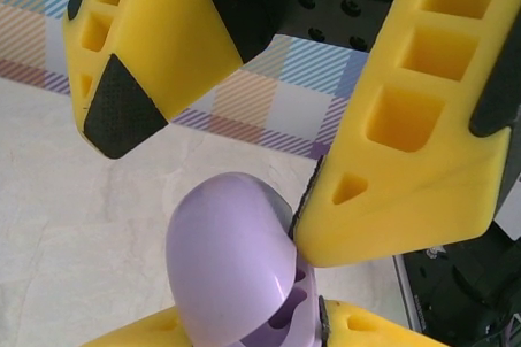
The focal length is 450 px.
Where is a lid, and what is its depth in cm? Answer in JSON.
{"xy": [231, 251], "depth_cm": 6.6}
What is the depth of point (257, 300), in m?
0.06
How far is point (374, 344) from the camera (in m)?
0.07
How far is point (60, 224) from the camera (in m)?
0.46
